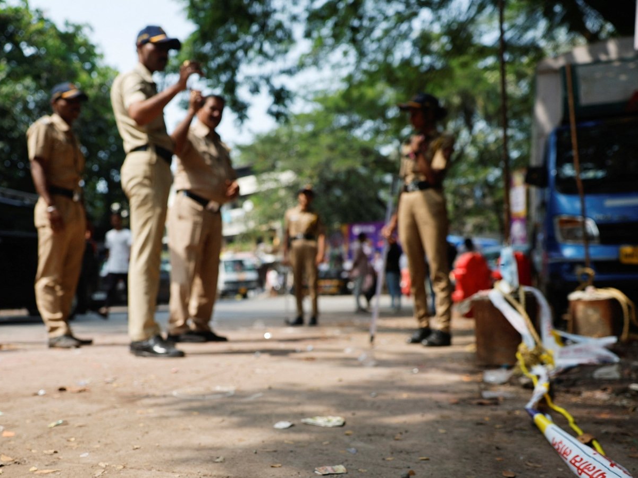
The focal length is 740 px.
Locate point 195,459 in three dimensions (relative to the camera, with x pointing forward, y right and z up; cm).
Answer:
(252, -42, -75)

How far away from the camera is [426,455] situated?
2.64 metres

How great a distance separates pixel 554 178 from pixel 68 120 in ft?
15.8

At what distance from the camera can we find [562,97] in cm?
883

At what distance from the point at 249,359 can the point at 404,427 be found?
88.3 inches

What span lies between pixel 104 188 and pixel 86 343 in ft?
64.6

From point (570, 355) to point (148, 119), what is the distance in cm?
311

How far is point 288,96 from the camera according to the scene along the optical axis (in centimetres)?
1169

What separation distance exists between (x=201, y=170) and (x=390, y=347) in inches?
85.3

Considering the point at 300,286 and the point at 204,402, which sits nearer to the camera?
the point at 204,402

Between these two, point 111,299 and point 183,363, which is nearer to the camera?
point 183,363

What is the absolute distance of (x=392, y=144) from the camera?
91.7ft

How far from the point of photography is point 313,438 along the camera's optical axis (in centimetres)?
287

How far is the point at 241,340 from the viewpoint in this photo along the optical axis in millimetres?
6839

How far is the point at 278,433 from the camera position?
295 centimetres

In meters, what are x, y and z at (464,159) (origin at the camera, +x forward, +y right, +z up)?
(27.35, 5.36, 2.94)

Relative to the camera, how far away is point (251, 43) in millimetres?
11210

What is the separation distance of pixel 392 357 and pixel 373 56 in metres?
9.18

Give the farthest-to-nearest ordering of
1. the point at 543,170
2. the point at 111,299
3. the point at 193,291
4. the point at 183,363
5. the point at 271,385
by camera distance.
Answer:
the point at 111,299
the point at 543,170
the point at 193,291
the point at 183,363
the point at 271,385

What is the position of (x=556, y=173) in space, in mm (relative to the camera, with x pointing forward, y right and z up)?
(7799, 2487, 682)

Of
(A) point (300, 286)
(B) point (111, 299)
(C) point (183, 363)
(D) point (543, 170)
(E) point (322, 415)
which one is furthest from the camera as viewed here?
(B) point (111, 299)

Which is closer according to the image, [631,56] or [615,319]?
[615,319]

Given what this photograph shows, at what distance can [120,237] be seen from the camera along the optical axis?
39.3ft
